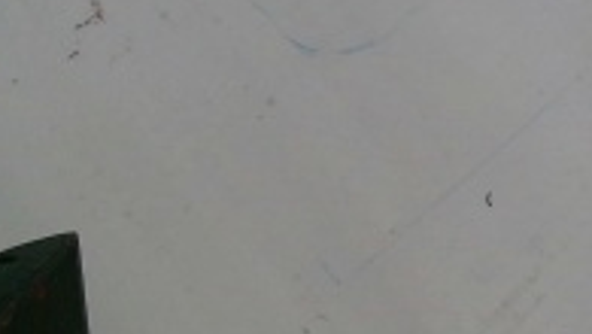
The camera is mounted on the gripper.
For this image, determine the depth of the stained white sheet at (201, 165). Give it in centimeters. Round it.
29 centimeters

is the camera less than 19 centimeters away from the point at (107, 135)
no

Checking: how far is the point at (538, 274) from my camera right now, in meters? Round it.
0.29 meters

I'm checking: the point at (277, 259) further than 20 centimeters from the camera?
yes

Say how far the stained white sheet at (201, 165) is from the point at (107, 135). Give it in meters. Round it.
0.04 meters

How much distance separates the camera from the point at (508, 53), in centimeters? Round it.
31 centimeters

